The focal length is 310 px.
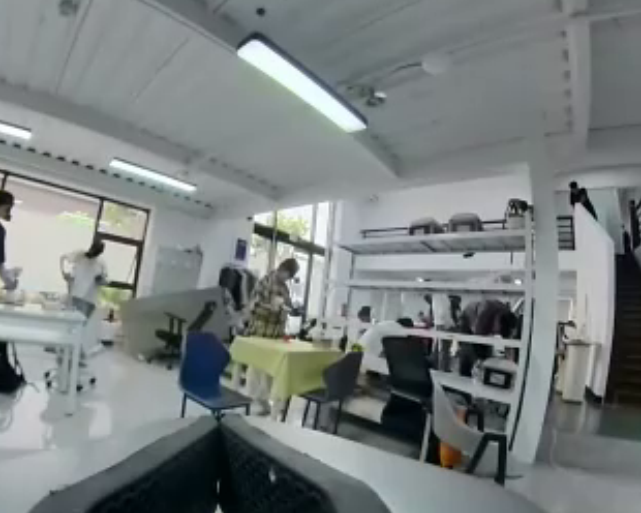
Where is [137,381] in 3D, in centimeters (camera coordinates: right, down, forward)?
(-198.5, 144.2, 293.2)

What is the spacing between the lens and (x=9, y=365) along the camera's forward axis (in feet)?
5.54

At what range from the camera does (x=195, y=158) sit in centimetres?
360.1

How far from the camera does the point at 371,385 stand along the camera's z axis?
3.71 metres

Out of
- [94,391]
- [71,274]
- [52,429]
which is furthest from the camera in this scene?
[71,274]

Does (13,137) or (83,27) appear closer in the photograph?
(83,27)

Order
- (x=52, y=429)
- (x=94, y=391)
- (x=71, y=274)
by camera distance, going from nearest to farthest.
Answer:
(x=52, y=429), (x=94, y=391), (x=71, y=274)

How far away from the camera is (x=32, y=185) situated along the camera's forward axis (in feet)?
11.09

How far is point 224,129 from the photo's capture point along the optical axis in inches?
122.55

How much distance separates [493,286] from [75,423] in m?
3.40

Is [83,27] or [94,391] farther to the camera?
[94,391]

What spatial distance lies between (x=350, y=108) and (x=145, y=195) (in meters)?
3.99

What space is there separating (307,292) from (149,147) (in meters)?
4.10

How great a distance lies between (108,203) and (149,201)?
2.365 ft

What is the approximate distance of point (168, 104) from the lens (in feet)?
8.57

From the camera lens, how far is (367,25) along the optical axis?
185.9 centimetres

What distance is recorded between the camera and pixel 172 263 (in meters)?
4.81

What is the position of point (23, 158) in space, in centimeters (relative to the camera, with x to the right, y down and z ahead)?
(-416.5, -154.2, 308.9)

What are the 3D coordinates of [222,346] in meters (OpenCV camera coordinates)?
(-0.707, 0.679, 2.193)

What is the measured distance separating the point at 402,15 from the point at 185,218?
459.5cm

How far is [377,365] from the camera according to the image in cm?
312.9

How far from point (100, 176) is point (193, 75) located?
119.75 inches

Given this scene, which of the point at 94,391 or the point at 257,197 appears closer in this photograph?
the point at 94,391
